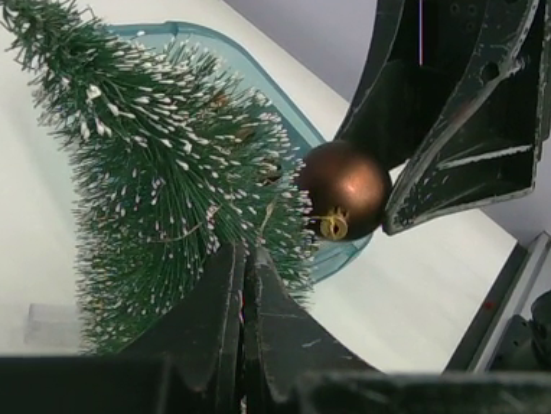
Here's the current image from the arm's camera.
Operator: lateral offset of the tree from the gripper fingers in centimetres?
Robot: 1.5 centimeters to the left
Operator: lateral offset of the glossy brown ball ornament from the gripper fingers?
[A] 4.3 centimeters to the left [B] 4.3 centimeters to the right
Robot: [B] 4.3 centimeters to the right
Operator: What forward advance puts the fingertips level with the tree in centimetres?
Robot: 1.7 centimeters
